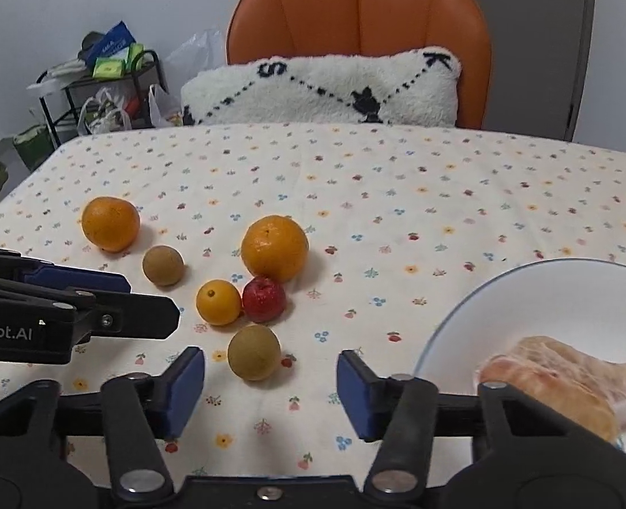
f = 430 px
1. What's the distance to the white plate at 604,288 from the camera position (cm)? Just the number.
19.5
2. What's farther from the viewpoint: the spot at pixel 472,268 or the white cushion at 321,90?
white cushion at 321,90
3. Could you estimate how far the red fruit at 263,299 is from the camera (cm)? Just the number.
22.9
